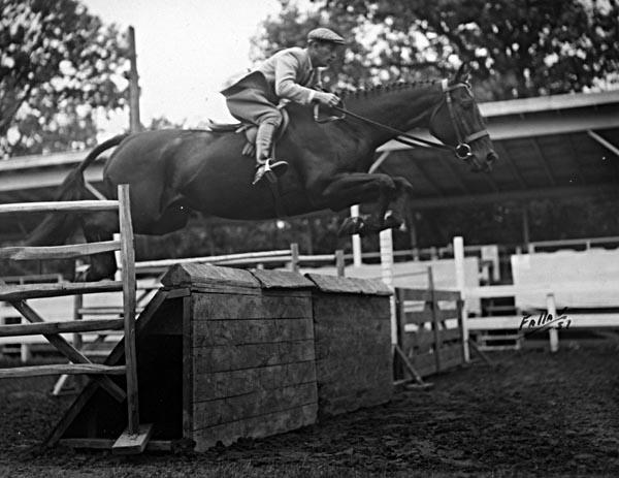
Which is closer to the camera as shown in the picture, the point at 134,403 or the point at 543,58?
the point at 134,403

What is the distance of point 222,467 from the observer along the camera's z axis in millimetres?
3705

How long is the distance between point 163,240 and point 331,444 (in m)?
15.4

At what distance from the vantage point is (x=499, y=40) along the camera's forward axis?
20219 millimetres

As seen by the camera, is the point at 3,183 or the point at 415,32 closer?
the point at 3,183

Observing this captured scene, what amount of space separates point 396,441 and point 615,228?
15.5m

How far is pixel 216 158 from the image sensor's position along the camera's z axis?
535 centimetres

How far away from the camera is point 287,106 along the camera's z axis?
530cm

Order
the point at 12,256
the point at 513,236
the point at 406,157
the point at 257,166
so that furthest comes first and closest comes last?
the point at 513,236 > the point at 406,157 > the point at 257,166 > the point at 12,256

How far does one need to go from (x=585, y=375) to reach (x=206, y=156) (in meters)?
5.05

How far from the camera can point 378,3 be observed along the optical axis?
2044cm

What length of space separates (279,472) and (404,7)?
1840 centimetres

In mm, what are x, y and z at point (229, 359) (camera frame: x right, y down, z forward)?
(-442, 668, 4414)

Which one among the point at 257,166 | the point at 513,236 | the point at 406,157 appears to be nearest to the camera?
the point at 257,166

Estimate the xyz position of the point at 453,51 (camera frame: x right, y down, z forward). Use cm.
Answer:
(382, -498, 2117)

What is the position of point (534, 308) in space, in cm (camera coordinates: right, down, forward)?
(344, 105, 1216)

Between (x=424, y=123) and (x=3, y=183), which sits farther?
(x=3, y=183)

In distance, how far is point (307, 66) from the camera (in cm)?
519

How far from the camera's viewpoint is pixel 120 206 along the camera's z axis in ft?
14.1

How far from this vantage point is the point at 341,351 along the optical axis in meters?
5.84

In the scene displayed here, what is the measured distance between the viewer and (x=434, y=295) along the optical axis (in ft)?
31.7

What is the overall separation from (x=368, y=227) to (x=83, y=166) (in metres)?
2.27

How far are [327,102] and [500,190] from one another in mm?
8845
